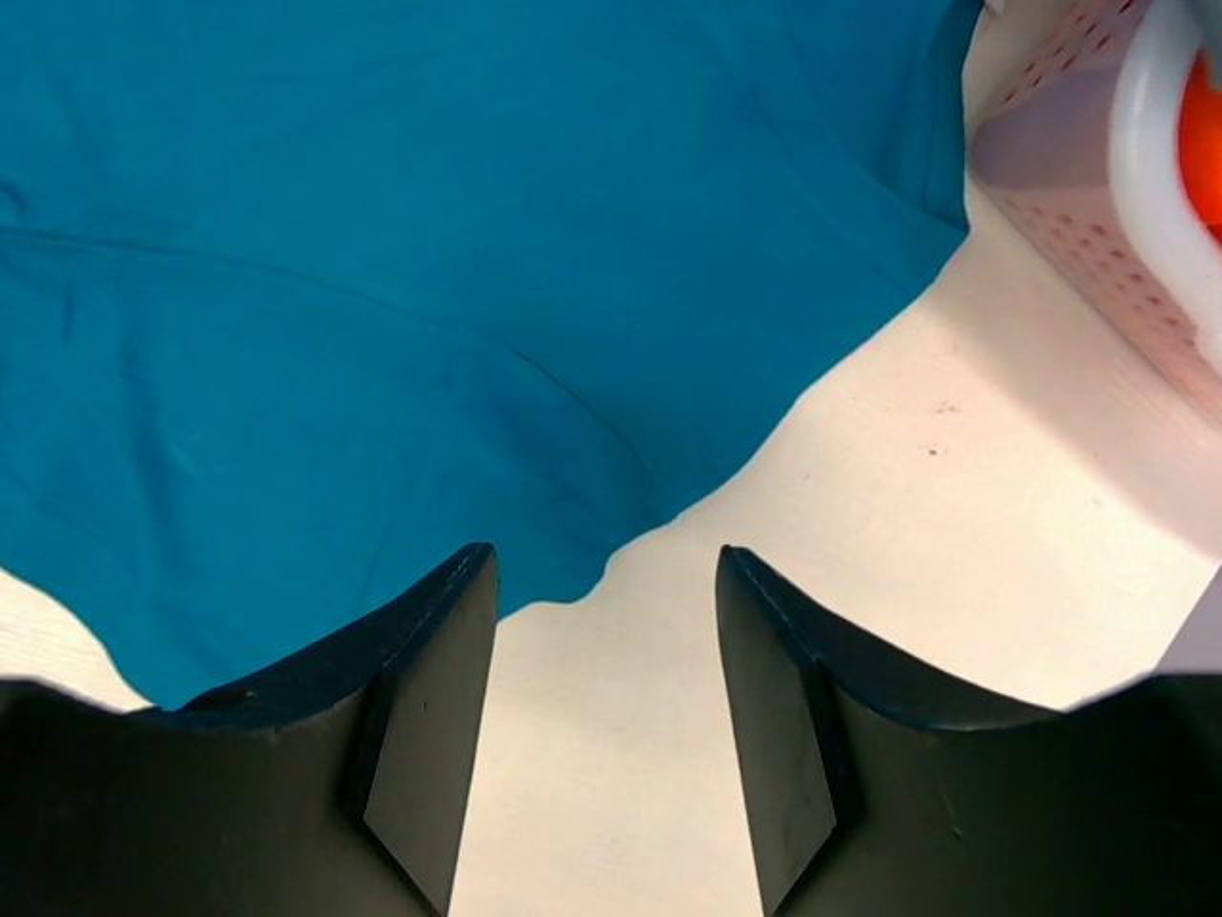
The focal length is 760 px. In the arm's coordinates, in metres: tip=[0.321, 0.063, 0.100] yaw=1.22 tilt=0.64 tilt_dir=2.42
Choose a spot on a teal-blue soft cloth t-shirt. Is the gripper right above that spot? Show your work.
Teal-blue soft cloth t-shirt: pixel (379, 285)
Going straight down, the gripper lands at: (528, 444)
Gap right in the picture ≈ -0.041 m
Gap up in the picture ≈ 0.051 m
Picture right, in the arm's axes = (cos(yaw), sin(yaw)) = (cos(1.22), sin(1.22)) = (0.344, 0.939)
Picture up, in the arm's axes = (-sin(yaw), cos(yaw)) = (-0.939, 0.344)
Move = gap right × picture right + gap up × picture up = -0.041 × (0.344, 0.939) + 0.051 × (-0.939, 0.344) = (-0.062, -0.021) m
New position = tip + move = (0.321, 0.063) + (-0.062, -0.021) = (0.259, 0.042) m
Distance to move = √((-0.062)² + (-0.021)²) = 0.065 m
Lined up (within 0.02 m)? 0.065 ≥ 0.02, so no
